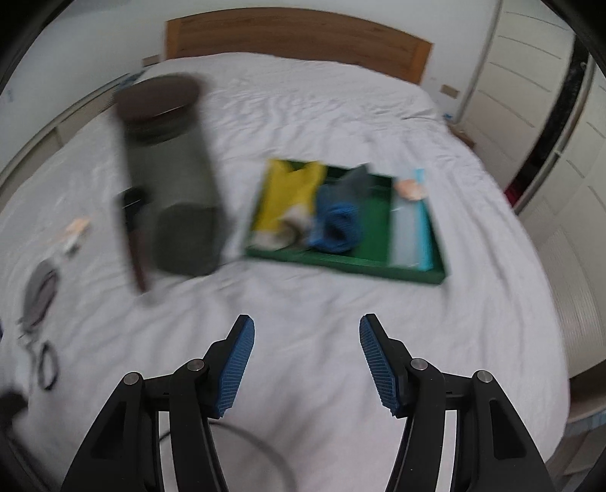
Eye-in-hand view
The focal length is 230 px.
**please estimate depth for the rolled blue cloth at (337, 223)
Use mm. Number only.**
329

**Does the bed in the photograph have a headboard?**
Yes, there is a headboard at the far end of the bed.

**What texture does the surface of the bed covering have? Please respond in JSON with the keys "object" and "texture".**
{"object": "bed covering", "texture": "wrinkled"}

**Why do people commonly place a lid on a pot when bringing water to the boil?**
A lid retains heat and steam, so the water boils more quickly.

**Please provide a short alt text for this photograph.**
A two-fingered gripper faces a bed on which a tray of assorted items and other objects have been placed.

